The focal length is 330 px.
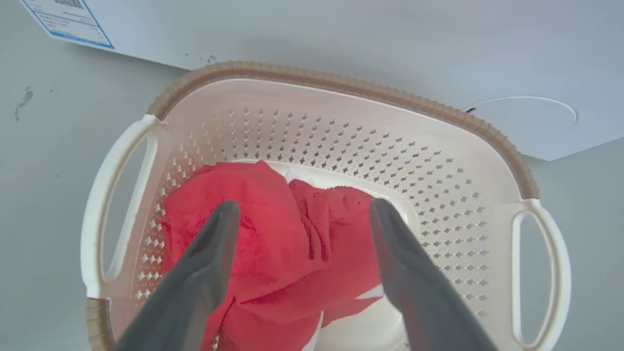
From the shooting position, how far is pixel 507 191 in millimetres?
273

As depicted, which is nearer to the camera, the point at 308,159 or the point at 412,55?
the point at 412,55

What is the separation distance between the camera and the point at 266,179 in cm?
25.3

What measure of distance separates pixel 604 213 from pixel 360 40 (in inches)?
16.96

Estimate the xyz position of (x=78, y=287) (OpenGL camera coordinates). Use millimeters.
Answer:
(-233, -112, -322)

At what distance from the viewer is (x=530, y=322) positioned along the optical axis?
0.372 m

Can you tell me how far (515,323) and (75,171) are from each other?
0.434 m

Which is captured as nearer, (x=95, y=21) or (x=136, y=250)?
(x=136, y=250)

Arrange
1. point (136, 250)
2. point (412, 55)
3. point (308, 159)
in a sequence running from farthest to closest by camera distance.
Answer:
point (308, 159) → point (412, 55) → point (136, 250)

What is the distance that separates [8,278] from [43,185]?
0.098m

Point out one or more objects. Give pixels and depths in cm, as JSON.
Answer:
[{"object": "cream perforated plastic basket", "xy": [319, 80], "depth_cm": 26.2}]

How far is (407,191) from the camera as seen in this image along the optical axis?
0.368 m

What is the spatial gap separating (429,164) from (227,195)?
0.192m

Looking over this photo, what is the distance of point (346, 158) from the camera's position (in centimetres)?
35.1

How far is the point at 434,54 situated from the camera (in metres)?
0.278

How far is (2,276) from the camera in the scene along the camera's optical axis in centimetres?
31.4

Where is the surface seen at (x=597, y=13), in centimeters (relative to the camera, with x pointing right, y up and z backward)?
(18.3, 10.4, -21.0)

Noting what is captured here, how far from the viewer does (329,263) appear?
0.753ft
